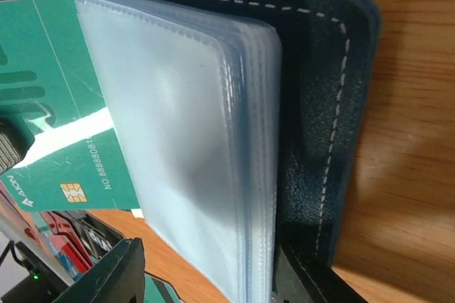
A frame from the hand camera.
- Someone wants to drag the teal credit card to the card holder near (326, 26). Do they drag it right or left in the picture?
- right
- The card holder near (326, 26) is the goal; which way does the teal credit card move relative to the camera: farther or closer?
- closer
